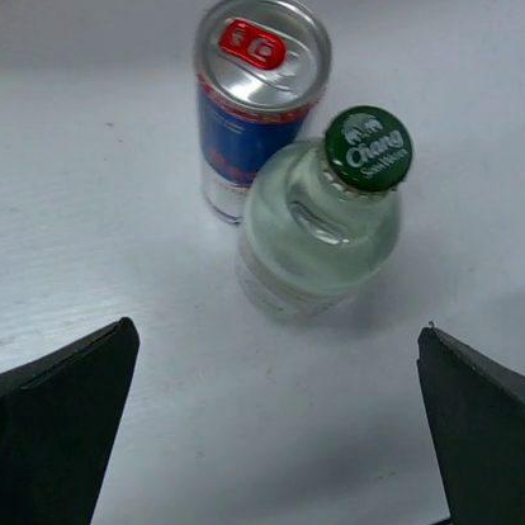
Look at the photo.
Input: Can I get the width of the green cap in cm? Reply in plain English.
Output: The green cap is approximately 2.6 cm in width.
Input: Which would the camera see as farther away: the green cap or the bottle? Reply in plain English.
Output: Measured from the camera, the farther of the green cap and the bottle is the bottle.
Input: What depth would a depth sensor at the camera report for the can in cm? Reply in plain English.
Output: The distance between the lens and the can is 18.3 cm.
